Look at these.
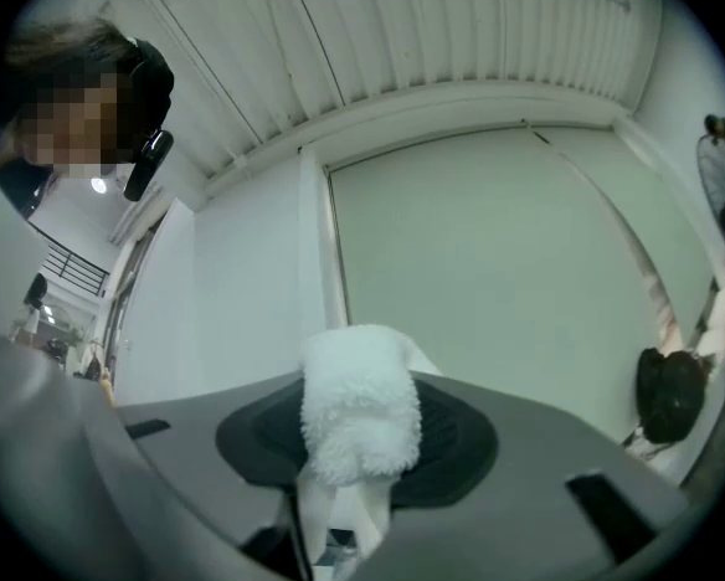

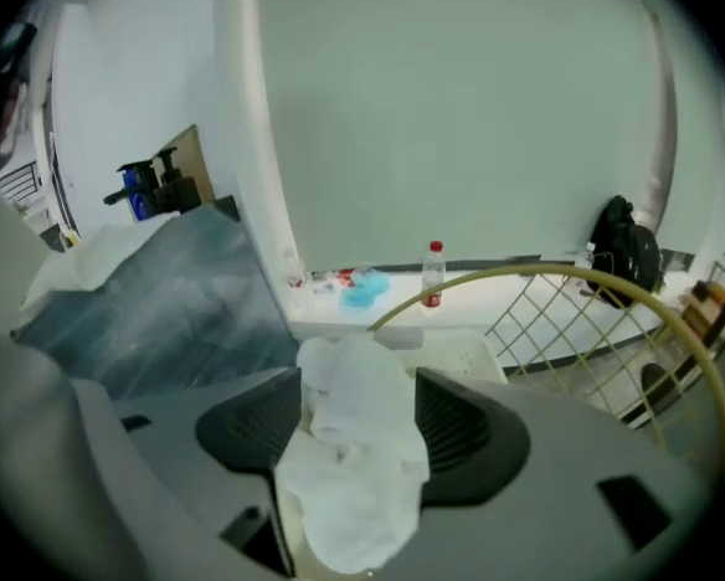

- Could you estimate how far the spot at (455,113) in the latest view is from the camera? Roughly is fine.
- 35cm.
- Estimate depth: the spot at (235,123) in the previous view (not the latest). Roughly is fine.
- 91cm.
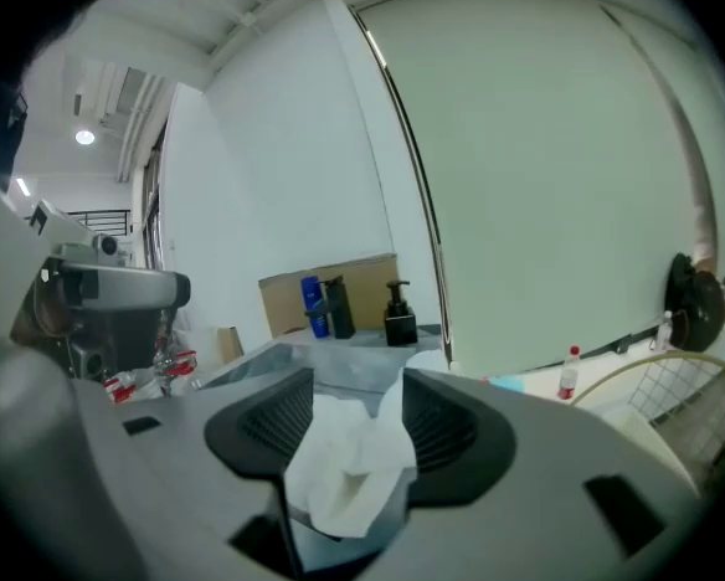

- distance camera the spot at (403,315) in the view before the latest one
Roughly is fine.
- 58cm.
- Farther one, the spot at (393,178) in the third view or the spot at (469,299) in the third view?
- The spot at (469,299) in the third view.
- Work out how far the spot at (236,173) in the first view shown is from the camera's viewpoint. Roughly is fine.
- 112cm.
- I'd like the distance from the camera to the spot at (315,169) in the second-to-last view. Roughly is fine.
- 45cm.
